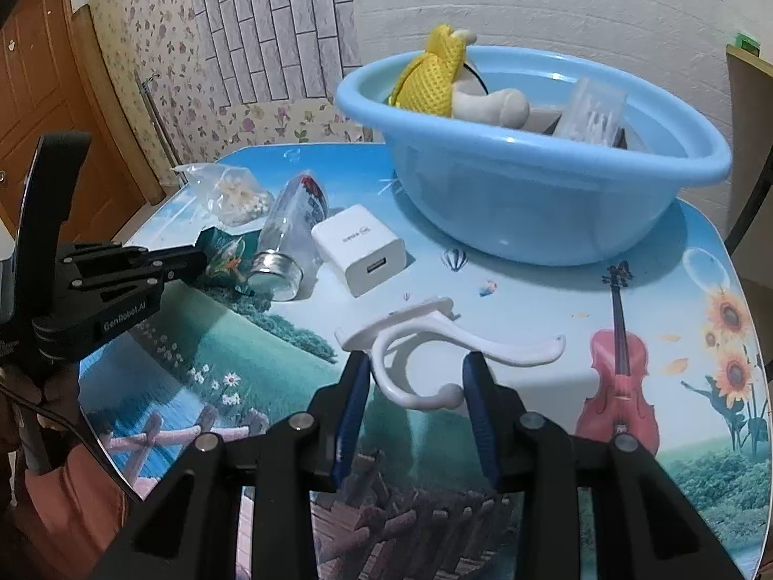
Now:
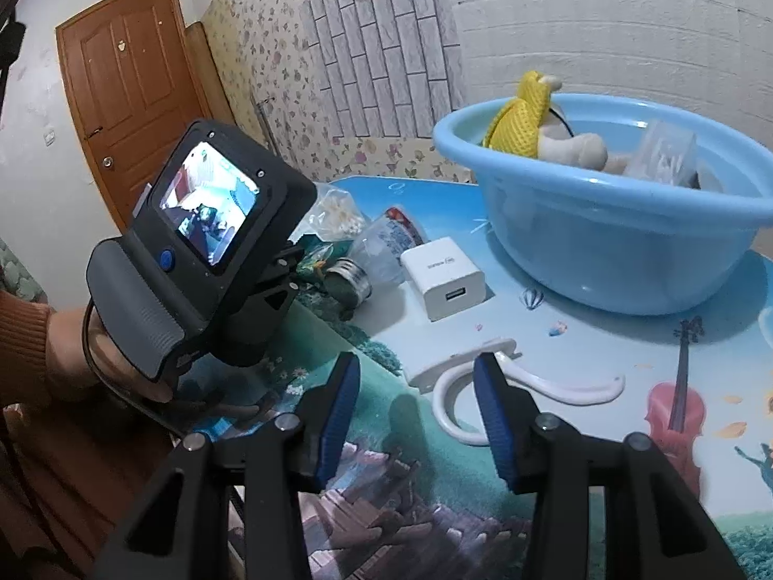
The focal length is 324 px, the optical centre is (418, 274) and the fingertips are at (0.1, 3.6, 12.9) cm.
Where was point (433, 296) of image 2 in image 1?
[355, 271]
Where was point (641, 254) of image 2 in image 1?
[567, 209]
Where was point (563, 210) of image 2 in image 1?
[484, 169]
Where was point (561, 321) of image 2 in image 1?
[489, 279]
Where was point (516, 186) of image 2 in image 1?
[430, 147]
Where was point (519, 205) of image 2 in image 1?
[434, 166]
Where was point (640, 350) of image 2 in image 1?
[573, 300]
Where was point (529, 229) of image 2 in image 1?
[447, 189]
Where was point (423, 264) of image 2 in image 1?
[337, 238]
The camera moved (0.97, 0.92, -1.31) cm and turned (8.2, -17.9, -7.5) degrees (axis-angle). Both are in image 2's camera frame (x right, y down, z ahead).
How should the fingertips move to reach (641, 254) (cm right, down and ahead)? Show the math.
Same point in image 1: (567, 209)
Lens distortion: too large to triangulate
Depth ≈ 11.3 cm
Right of the camera ≈ 9.4 cm
Down from the camera ≈ -0.8 cm
Offset = (right, down, depth) − fingertips = (9.4, -0.8, 11.3) − (0.1, 3.6, 12.9) = (9.3, -4.4, -1.6) cm
Between the fingers? no
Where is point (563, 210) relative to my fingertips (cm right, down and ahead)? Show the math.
Same point in image 1: (484, 169)
Lens distortion: too large to triangulate
Depth ≈ 11.5 cm
Right of the camera ≈ 5.6 cm
Down from the camera ≈ -2.5 cm
Offset = (right, down, depth) − fingertips = (5.6, -2.5, 11.5) − (0.1, 3.6, 12.9) = (5.5, -6.1, -1.4) cm
Between the fingers? no
